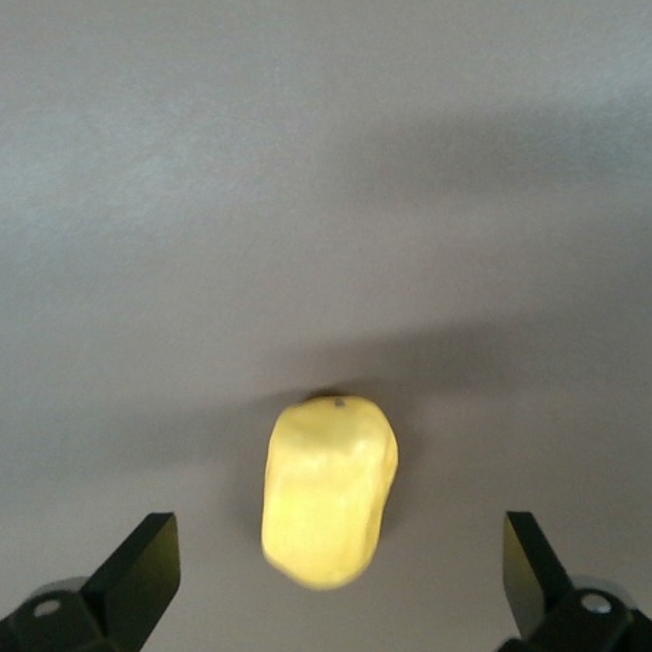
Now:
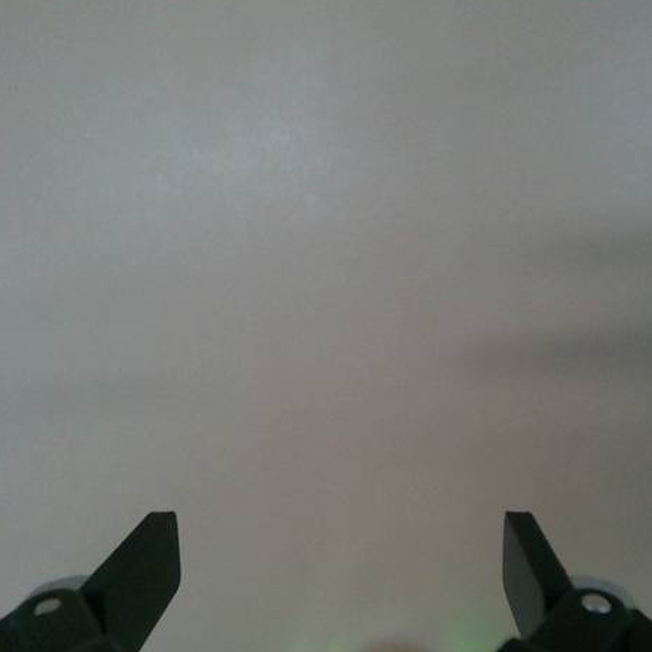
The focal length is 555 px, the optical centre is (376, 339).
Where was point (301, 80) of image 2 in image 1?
[0, 208]
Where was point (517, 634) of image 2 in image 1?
on the gripper
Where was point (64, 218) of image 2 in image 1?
out of view
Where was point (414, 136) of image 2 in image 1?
[247, 309]
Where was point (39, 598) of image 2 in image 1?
on the gripper
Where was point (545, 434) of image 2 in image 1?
out of view
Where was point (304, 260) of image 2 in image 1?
[70, 530]
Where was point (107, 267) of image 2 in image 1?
out of view
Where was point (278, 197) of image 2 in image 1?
out of view
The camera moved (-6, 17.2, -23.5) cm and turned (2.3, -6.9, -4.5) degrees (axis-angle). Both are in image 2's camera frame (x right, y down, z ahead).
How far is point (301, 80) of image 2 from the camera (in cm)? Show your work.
Same point in image 1: (0, 208)
Lens distortion: small
Corrected for the turn = (0, 208) rotated by (-2.3, 6.9, 4.5) degrees = (103, 215)
Disparity in x = 103 - 301 = -198 px
Pixels from centre = 103 - 376 = -273 px
Depth = (focal length * move right - pixels from centre * move ahead) / disparity = (555 * (-6) - (-273) * (-23.5)) / (-198) = (-3330 - 6415.5) / (-198) = -9745.5 / (-198) = 49.2 cm
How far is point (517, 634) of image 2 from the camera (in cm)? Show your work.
Same point in image 1: it moves with the camera, so can't triangulate
Estimated depth ~ 59.0 cm
